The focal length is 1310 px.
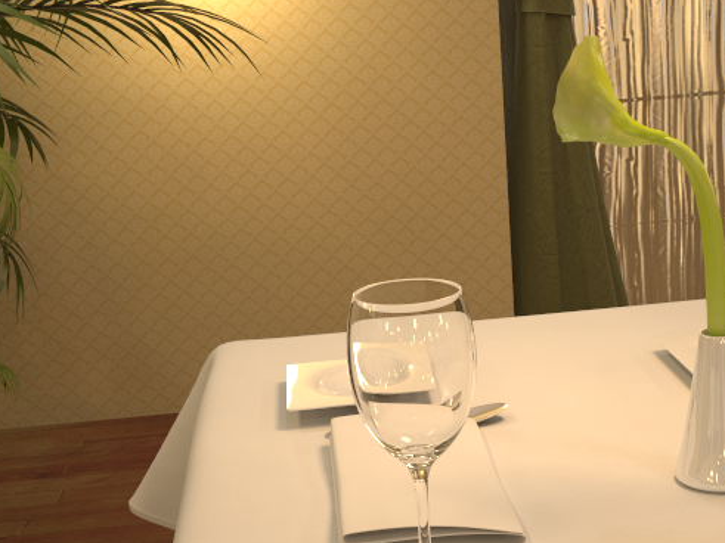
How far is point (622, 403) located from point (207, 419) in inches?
16.7

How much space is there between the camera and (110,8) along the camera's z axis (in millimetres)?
2505

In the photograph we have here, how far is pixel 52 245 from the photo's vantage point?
3.68m

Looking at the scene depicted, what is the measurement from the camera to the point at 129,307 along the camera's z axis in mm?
3729

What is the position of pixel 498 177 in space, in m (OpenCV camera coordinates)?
(0.38, -0.26, 3.71)

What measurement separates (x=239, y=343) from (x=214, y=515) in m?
0.54

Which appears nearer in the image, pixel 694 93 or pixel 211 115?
pixel 211 115

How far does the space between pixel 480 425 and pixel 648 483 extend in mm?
217

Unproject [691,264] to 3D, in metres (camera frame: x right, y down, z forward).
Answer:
(1.00, -0.02, 3.98)

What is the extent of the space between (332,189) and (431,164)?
29 cm

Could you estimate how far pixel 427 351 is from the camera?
0.84 metres

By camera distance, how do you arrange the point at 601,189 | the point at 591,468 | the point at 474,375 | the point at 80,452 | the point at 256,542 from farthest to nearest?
the point at 601,189, the point at 80,452, the point at 591,468, the point at 256,542, the point at 474,375

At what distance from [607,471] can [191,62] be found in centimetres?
266

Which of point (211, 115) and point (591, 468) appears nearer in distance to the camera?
point (591, 468)

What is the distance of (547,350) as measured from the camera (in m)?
1.50

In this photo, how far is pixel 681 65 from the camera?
385cm

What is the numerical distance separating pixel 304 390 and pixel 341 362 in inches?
3.9

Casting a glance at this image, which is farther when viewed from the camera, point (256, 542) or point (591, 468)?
point (591, 468)

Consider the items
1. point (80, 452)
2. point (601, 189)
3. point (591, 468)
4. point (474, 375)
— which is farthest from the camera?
point (601, 189)

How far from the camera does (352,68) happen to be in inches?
143

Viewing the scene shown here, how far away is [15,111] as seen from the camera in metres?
3.35

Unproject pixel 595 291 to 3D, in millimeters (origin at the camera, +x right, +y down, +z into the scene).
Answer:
(682, 59, 3812)

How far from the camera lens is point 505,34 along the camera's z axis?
381 cm
